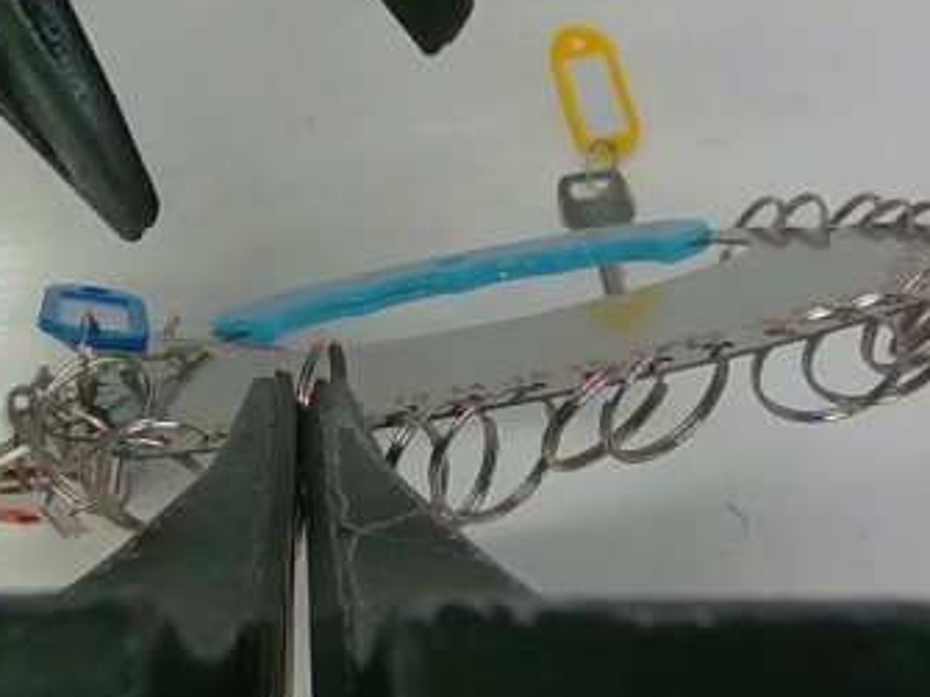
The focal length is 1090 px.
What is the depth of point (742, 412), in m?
0.34
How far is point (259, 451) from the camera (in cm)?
11.2
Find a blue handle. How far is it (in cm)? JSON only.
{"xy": [481, 273], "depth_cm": 32.8}
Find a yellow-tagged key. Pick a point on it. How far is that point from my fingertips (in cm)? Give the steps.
Where the fingertips would meet: pixel (305, 398), depth ≈ 14.9 cm
Yellow-tagged key: pixel (581, 43), depth ≈ 36.3 cm
Ahead = object depth - fingertip depth = 36.3 - 14.9 = 21.4 cm
Right of the fingertips ≈ 9.0 cm
Down from the fingertips ≈ -9.5 cm
Straight-line distance = √(ahead² + right² + down²) = √(21.4² + 9.0² + (-9.5)²) = 25.1 cm
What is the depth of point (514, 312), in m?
0.33
